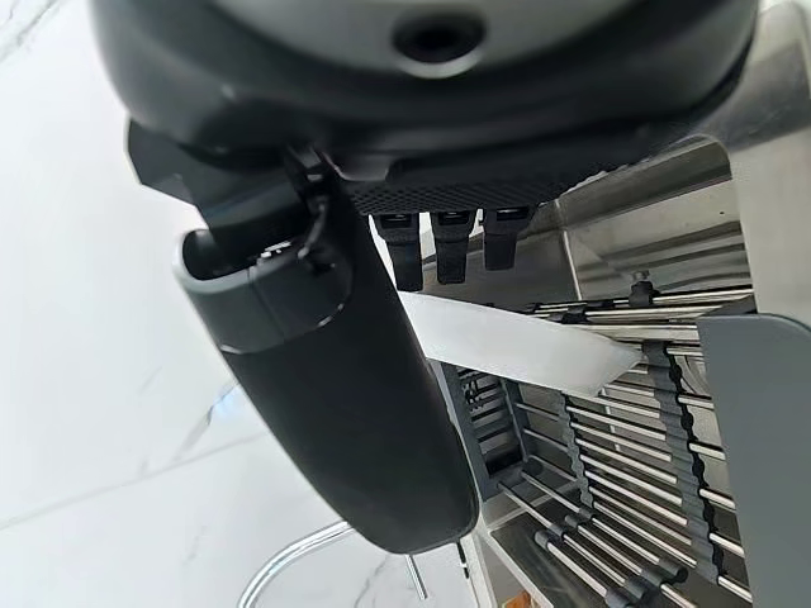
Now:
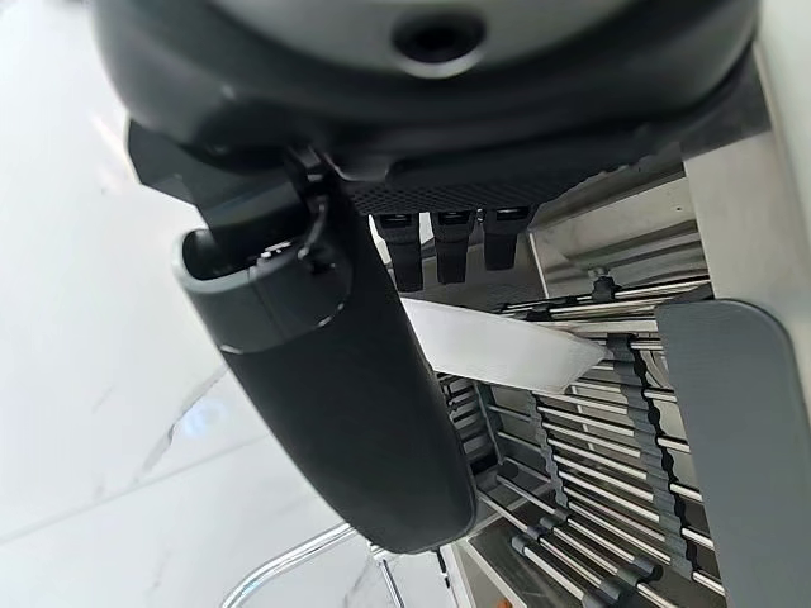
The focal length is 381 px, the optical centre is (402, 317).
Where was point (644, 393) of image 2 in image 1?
[678, 398]
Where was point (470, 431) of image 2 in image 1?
[494, 428]
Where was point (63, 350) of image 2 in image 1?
[113, 333]
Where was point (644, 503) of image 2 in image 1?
[671, 506]
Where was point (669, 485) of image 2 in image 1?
[699, 490]
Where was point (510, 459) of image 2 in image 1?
[534, 456]
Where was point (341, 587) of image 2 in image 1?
[363, 570]
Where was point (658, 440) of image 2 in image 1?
[690, 445]
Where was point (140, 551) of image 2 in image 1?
[178, 524]
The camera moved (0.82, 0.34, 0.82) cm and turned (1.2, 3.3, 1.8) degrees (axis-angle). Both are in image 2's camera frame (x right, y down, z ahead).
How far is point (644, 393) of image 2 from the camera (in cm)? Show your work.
Match in image 1: (678, 398)
Lens distortion: small
Corrected for the turn = (678, 398) rotated by (-1.2, -3.3, -1.8) degrees = (649, 395)
Parallax in x = 649 − 644 = 5 px, too small to triangulate
Depth by eye ≈ 20.9 cm
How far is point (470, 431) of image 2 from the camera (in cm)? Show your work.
Match in image 1: (494, 428)
Lens distortion: small
Corrected for the turn = (494, 428) rotated by (-1.2, -3.3, -1.8) degrees = (475, 433)
Parallax in x = 475 − 470 = 5 px, too small to triangulate
Depth by eye ≈ 39.4 cm
